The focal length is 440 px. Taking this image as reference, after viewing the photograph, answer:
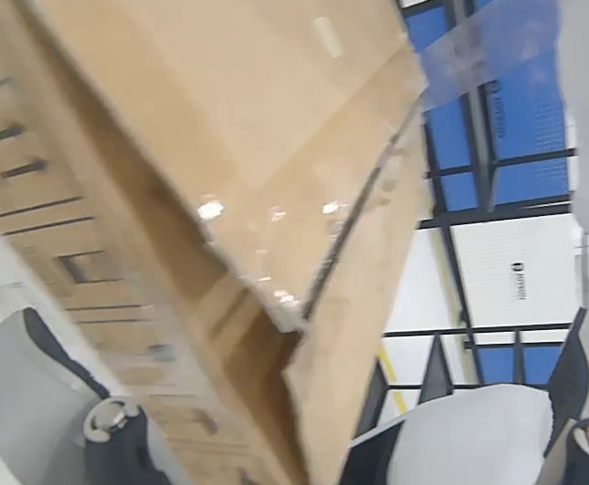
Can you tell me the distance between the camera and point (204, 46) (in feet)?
0.495

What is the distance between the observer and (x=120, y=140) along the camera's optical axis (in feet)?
0.417

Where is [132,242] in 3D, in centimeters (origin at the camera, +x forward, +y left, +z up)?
(13.3, 4.6, 0.0)

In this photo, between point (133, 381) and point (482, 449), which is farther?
point (482, 449)

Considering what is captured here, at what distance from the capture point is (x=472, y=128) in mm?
972

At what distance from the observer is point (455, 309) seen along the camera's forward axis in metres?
3.525

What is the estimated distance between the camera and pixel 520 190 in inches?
114.26

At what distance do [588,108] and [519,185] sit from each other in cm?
273.1

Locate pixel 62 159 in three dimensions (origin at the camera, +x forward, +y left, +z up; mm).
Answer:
(125, 60, 21)

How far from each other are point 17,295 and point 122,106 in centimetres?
9.7

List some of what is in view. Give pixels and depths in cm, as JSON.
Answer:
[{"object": "box", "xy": [186, 107], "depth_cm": 13.5}]

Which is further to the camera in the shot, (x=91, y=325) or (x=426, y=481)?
(x=426, y=481)

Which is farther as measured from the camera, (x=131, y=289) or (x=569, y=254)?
(x=569, y=254)

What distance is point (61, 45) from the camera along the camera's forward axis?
4.32 inches

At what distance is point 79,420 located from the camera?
77 millimetres

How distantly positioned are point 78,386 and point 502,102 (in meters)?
3.098

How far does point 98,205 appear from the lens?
130 millimetres

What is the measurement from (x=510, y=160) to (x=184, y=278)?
4.534 feet
